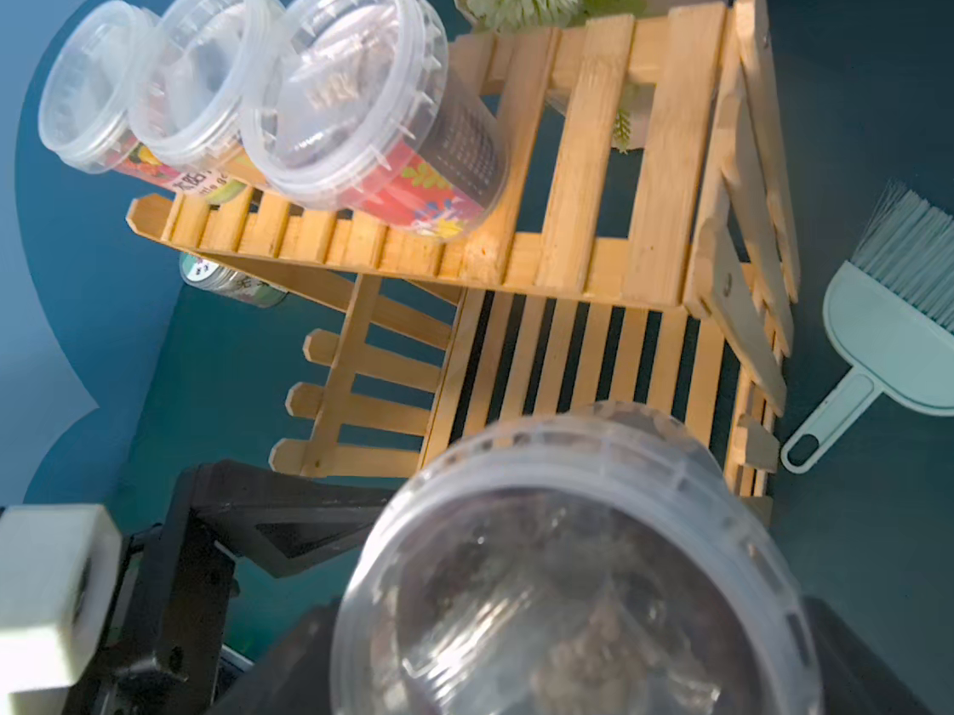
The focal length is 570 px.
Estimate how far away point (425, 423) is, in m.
0.509
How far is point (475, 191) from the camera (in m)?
0.202
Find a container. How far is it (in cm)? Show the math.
Pixel: (366, 128)
Opposite edges: (342, 207), (437, 16)
Span in the image = √((437 − 342)² + (207 − 16)²) = 213 px
True span ≈ 5.8 cm
Distance = focal length × true span / span in the image = 570 × 5.8 / 213 = 15.5 cm
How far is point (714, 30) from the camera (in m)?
0.193
